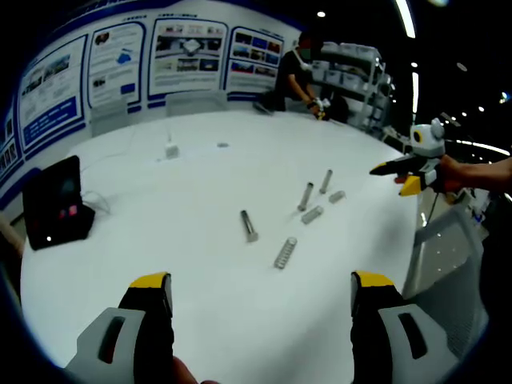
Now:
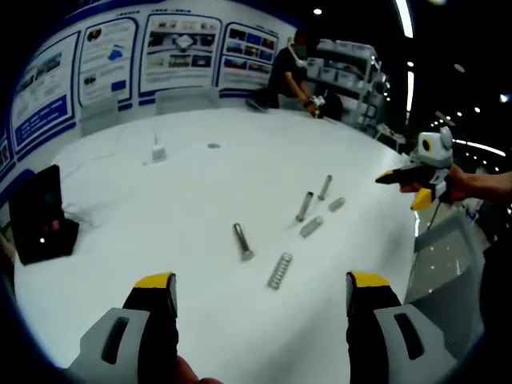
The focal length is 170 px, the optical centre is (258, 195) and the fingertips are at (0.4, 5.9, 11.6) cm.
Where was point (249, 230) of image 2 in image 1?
[254, 216]
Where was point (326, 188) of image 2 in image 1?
[326, 182]
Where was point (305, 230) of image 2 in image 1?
[306, 217]
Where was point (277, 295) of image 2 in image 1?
[281, 275]
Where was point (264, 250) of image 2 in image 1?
[269, 234]
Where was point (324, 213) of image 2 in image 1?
[324, 204]
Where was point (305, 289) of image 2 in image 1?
[307, 270]
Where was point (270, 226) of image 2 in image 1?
[274, 214]
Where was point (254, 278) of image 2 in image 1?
[260, 258]
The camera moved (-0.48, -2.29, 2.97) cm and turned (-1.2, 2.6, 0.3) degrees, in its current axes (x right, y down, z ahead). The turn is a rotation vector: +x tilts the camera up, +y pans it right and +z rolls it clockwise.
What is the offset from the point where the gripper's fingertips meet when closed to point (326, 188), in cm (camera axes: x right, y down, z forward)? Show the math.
In image 1: (326, 182)
Lens distortion: small
Corrected for the turn = (326, 182) rotated by (1.2, -2.6, -0.3) degrees = (317, 178)
Shift in y = 178 - 188 = -10 px
Pixels from centre = 178 - 195 = -17 px
Depth = (focal length * move down - pixels from centre * move ahead) / shift = (170 * (-2.29) - (-17) * 2.97) / (-10) = (-389.3 - (-50.49)) / (-10) = -338.81 / (-10) = 33.9 cm
Right of the camera ~ 14.2 cm
Down from the camera ~ -1.6 cm
Offset = (right, down, depth) - fingertips = (14.2, -1.6, 33.9) - (0.4, 5.9, 11.6) = (13.8, -7.5, 22.3) cm
Between the fingers? no
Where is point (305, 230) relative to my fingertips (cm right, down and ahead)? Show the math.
In image 1: (306, 217)
Lens distortion: small
Corrected for the turn = (306, 217) rotated by (1.2, -2.6, -0.3) degrees = (298, 213)
Shift in y = 213 - 230 = -17 px
Pixels from centre = 213 - 195 = 18 px
Depth = (focal length * move down - pixels from centre * move ahead) / shift = (170 * (-2.29) - 18 * 2.97) / (-17) = (-389.3 - 53.46) / (-17) = -442.76 / (-17) = 26.0 cm
Right of the camera ~ 7.4 cm
Down from the camera ~ 5.4 cm
Offset = (right, down, depth) - fingertips = (7.4, 5.4, 26.0) - (0.4, 5.9, 11.6) = (7.0, -0.5, 14.4) cm
Between the fingers? no
